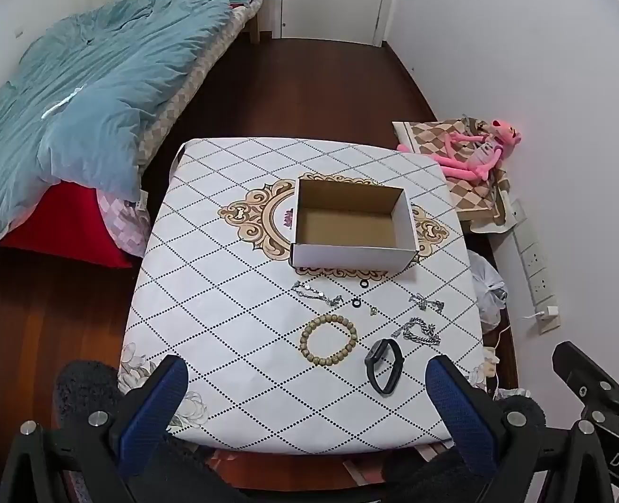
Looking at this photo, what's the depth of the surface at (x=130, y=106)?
481 mm.

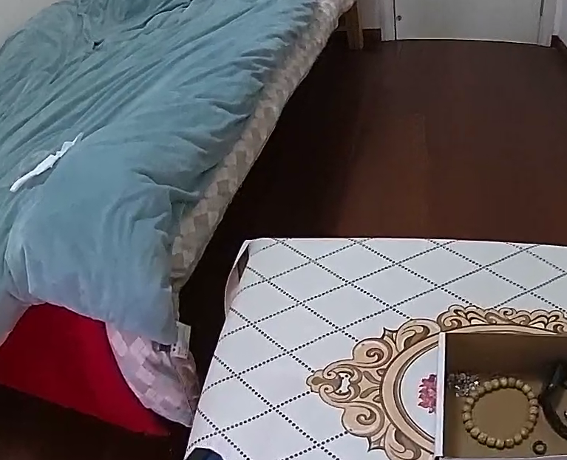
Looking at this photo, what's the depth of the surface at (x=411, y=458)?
364 mm.

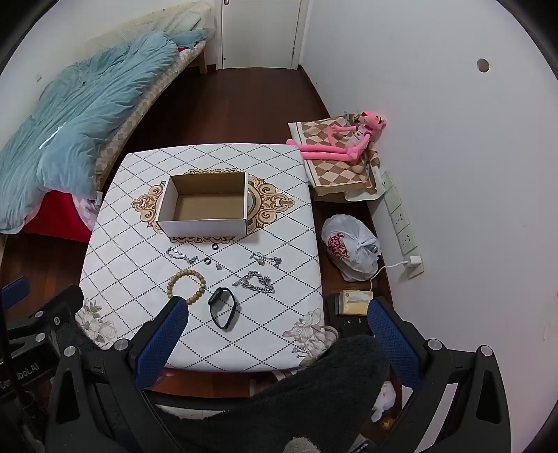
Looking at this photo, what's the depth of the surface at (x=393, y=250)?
778 mm.

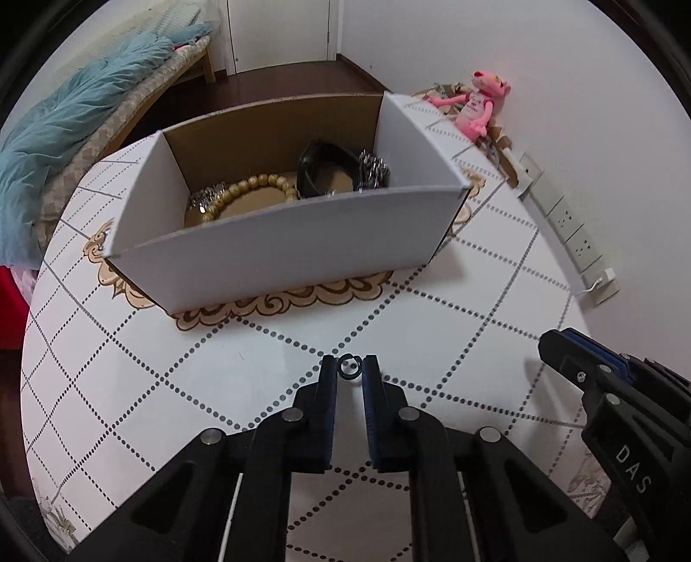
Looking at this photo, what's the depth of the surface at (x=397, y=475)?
115 mm.

